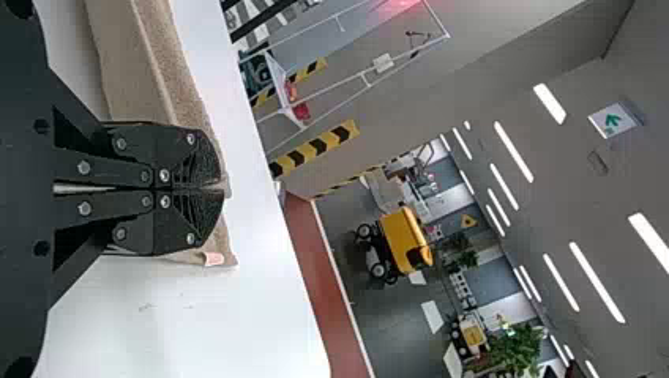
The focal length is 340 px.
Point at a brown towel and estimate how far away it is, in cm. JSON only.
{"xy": [147, 79], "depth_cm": 33.7}
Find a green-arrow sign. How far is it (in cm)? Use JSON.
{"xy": [611, 118], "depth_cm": 262.4}
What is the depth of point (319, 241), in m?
3.110
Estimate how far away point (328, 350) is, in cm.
232.6
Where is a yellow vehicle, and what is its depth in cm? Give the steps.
Pixel: (392, 240)
Edge pixels: (382, 219), (405, 273)
Span in pixels = sqrt((405 - 382)^2 + (273 - 219)^2) = 59 px
True span ≈ 69.8 cm
Depth = focal length * true span / span in pixels = 340 * 69.8 / 59 = 402.2 cm
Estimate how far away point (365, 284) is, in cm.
385.6
